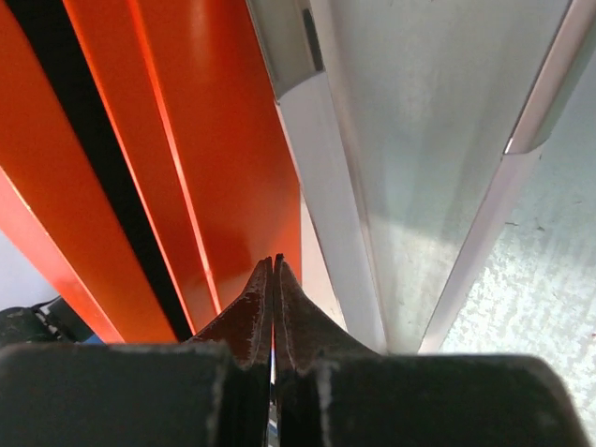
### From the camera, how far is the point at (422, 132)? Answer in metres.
about 0.109 m

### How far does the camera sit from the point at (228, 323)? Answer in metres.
about 0.087 m

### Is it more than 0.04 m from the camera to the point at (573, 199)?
yes

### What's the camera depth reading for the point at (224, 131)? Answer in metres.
about 0.110 m

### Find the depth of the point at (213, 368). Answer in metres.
about 0.032 m

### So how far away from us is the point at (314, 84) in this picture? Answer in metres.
about 0.100 m

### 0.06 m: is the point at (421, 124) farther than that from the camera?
yes

